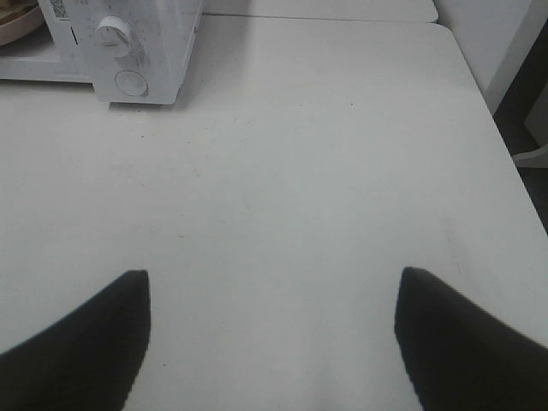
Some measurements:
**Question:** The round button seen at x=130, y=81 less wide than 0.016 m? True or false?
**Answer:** False.

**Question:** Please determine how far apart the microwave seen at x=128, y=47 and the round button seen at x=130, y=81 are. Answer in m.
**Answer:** 0.059 m.

